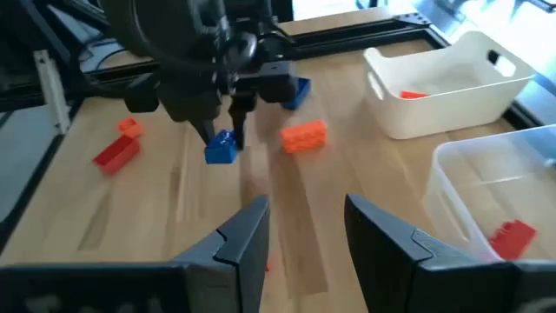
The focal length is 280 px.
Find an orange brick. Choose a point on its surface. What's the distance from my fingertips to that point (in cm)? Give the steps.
Where the fingertips would meet: pixel (310, 205), depth ≈ 10.9 cm
Orange brick: pixel (304, 135), depth ≈ 40.8 cm
Forward = object depth - fingertip depth = 40.8 - 10.9 = 29.9 cm
Right of the fingertips ≈ 2.0 cm
Down from the fingertips ≈ -5.1 cm
Total distance = √(forward² + right² + down²) = √(29.9² + 2.0² + (-5.1)²) = 30.4 cm
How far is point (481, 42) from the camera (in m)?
0.44
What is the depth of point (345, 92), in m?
0.50
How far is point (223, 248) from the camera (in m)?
0.07
